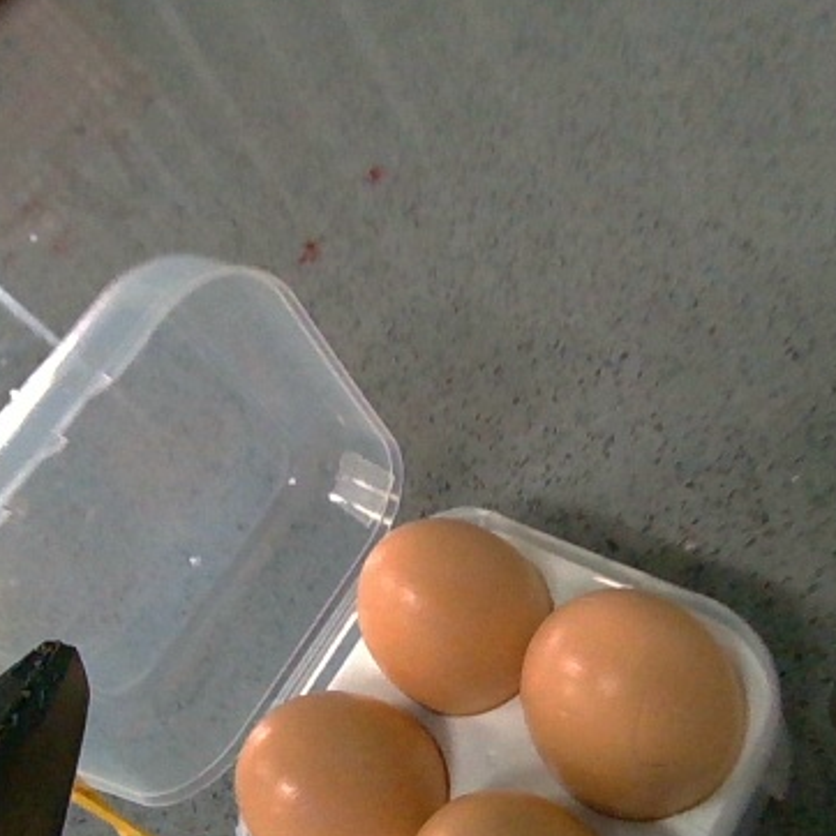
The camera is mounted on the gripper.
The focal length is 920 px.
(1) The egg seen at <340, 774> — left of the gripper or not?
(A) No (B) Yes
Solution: B
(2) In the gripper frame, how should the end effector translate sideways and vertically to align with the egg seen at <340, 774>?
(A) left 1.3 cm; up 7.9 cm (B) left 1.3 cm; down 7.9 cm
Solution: B
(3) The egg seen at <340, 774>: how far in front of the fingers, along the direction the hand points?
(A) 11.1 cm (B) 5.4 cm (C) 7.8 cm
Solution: B
